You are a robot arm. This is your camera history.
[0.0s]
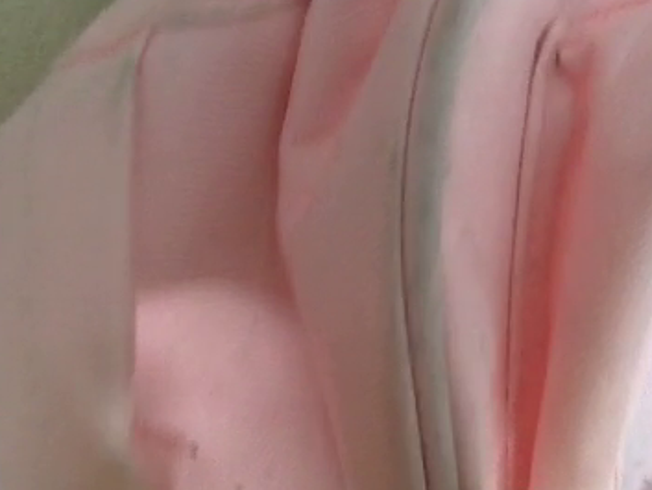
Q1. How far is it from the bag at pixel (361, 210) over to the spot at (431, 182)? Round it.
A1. 1 centimeter

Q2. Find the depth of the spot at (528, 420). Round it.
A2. 12 centimeters

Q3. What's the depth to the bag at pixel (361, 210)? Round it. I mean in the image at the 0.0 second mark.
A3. 10 centimeters

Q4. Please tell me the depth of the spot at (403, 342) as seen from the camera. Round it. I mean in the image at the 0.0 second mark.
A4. 10 centimeters

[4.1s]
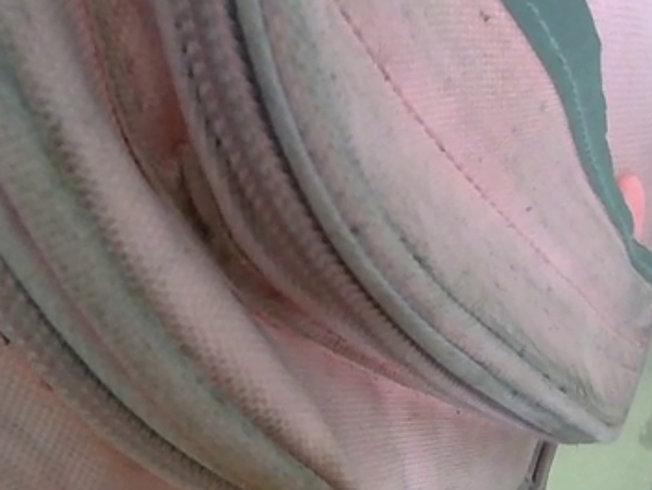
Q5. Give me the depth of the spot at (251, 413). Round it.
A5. 8 centimeters

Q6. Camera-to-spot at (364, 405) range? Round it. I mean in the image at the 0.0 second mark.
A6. 10 centimeters

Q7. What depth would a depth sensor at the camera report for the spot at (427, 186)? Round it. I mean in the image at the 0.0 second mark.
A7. 9 centimeters

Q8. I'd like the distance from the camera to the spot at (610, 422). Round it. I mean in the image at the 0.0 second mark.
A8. 12 centimeters

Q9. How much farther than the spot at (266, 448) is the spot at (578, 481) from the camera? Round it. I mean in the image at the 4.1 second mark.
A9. 32 centimeters

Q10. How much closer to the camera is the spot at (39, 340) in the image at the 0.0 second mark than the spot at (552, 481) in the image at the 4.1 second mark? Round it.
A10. 29 centimeters

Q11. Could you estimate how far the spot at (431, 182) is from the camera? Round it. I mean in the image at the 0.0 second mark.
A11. 9 centimeters

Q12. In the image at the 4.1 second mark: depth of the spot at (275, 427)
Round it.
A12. 9 centimeters

